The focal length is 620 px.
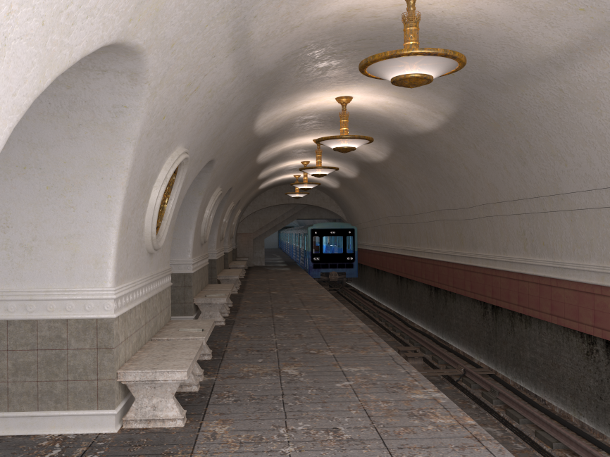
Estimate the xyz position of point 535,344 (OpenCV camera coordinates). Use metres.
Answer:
(3.74, 1.89, 10.22)

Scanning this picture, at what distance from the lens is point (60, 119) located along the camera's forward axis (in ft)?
15.5

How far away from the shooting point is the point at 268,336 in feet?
33.1

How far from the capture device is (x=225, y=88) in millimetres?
6773

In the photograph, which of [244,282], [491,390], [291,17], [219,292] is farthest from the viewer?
[244,282]

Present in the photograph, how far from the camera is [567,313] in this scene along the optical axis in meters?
8.95

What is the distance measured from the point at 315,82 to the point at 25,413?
6.13 metres

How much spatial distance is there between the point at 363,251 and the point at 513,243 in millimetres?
15932

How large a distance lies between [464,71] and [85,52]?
608 cm

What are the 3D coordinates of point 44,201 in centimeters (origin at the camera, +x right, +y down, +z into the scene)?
(-218, -22, 517)

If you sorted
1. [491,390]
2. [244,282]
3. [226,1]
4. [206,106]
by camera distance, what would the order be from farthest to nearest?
[244,282] → [491,390] → [206,106] → [226,1]

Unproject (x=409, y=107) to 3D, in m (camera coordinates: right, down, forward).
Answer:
(1.79, -2.08, 10.76)

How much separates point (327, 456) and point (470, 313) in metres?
9.34

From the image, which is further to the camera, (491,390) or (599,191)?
(491,390)

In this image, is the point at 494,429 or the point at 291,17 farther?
the point at 494,429

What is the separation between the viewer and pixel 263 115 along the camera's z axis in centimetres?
1018

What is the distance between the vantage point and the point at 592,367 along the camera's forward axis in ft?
27.9

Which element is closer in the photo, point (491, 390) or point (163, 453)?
point (163, 453)

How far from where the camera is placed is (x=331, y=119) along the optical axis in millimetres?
12880

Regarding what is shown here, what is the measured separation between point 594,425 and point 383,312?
10796 millimetres

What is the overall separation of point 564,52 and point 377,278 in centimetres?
1790

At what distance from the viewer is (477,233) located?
1248cm

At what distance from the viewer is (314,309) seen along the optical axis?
13.7m
